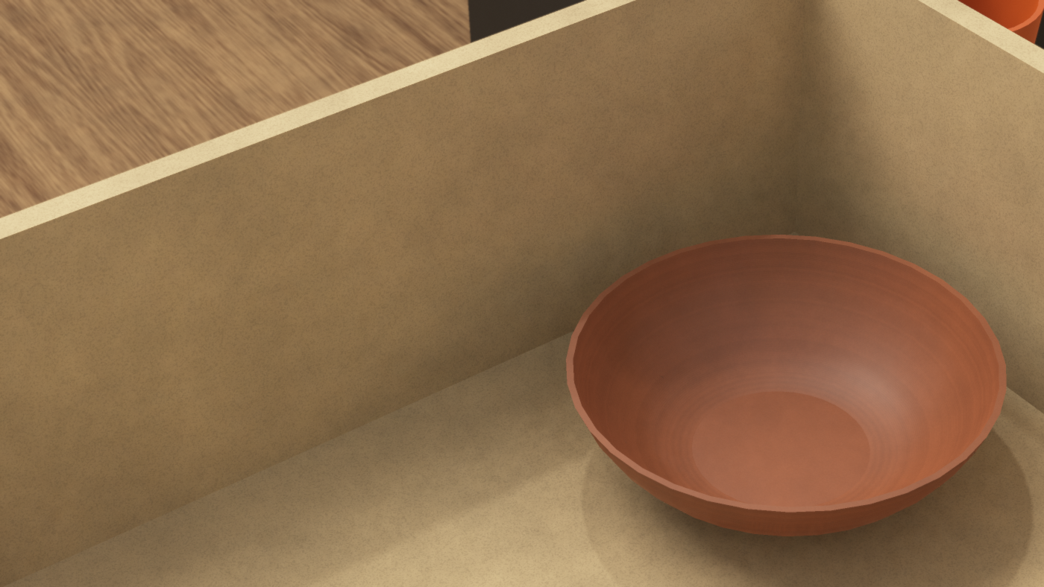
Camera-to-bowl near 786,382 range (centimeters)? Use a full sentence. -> Measured from the camera, the bowl near 786,382 is 98.1 centimetres away.
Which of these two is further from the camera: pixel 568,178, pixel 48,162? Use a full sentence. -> In terms of distance to the camera, between pixel 568,178 and pixel 48,162 the larger belongs to pixel 48,162.
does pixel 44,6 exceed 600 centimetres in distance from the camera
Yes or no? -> No.
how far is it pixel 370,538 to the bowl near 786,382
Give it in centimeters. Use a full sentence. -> Measured point to point, pixel 370,538 and the bowl near 786,382 are 20.6 centimetres apart.
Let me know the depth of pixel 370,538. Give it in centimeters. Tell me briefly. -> Pixel 370,538 sits 91.8 centimetres from the camera.
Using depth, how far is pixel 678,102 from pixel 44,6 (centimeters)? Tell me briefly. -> The straight-line distance between pixel 678,102 and pixel 44,6 is 205.7 centimetres.
